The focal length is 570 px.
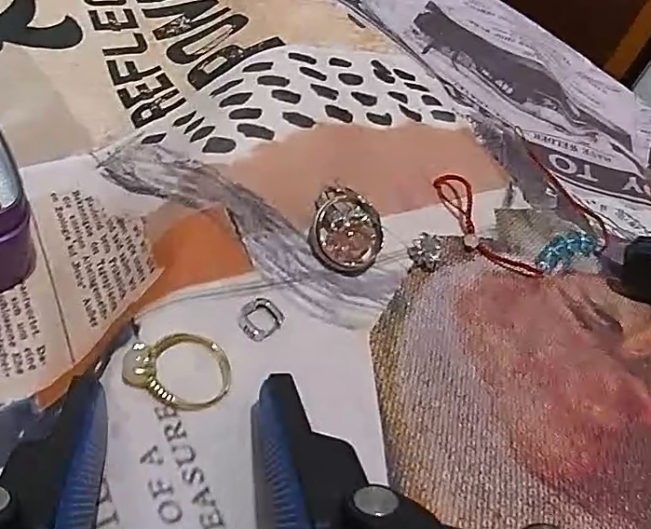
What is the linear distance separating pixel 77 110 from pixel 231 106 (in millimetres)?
73

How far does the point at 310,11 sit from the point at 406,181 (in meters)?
0.103

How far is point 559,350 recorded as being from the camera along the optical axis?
0.164 m

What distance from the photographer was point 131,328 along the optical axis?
0.441 feet

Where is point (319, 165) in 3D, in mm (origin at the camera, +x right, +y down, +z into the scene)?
(-1, -32, 185)

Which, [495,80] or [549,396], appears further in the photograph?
[495,80]

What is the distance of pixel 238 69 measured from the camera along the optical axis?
21.1 centimetres

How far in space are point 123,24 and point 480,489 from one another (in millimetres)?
250

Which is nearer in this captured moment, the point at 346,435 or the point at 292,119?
the point at 346,435

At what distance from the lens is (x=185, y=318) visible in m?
0.139

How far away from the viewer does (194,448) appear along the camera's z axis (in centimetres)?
11.7

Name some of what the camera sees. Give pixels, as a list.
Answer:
- gold ring (181, 372)

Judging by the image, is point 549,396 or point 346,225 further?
point 346,225

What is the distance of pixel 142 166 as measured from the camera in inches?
7.58

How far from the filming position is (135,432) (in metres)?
0.116

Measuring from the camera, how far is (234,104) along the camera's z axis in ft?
0.632

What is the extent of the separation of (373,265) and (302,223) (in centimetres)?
2.5

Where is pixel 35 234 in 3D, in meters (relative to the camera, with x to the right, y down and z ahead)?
(-0.099, -0.010, 0.180)
